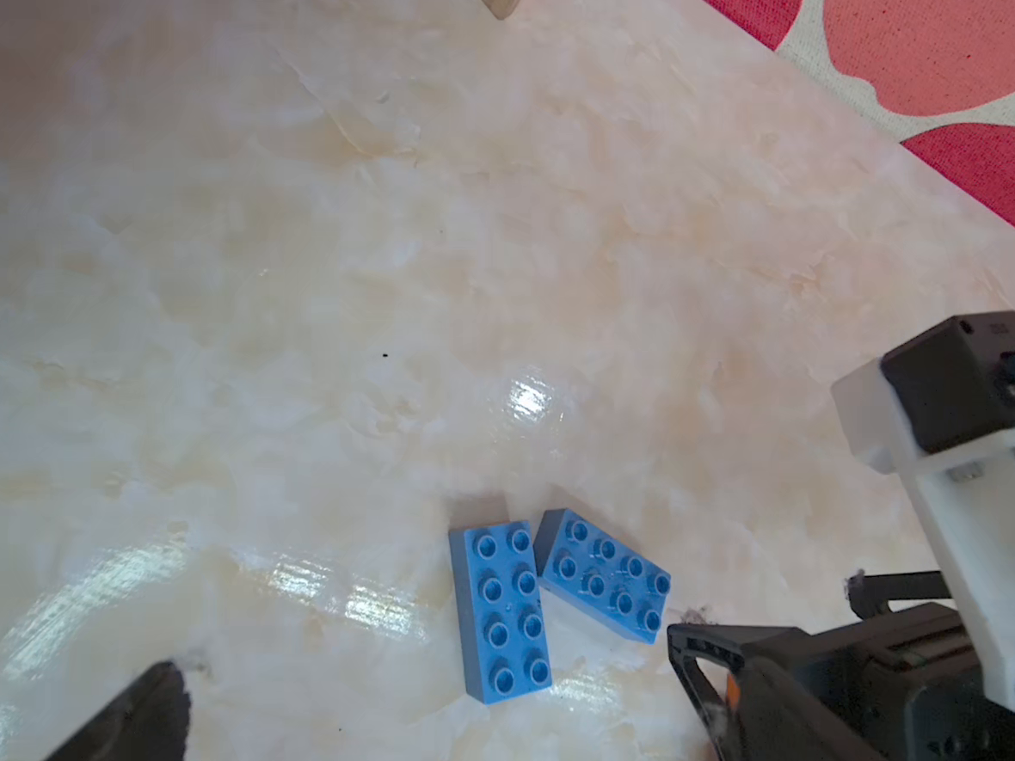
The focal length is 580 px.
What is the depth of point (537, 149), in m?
0.339
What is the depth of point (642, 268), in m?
0.345
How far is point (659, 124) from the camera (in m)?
0.386
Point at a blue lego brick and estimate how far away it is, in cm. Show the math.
Position in the image: (496, 584)
Endpoints: (459, 618), (540, 607)
Apparent span = sqrt((540 - 459)**2 + (618 - 607)**2) = 82 px
True span ~ 3.4 cm
Distance = focal length * true span / apparent span = 580 * 3.4 / 82 = 24.0 cm
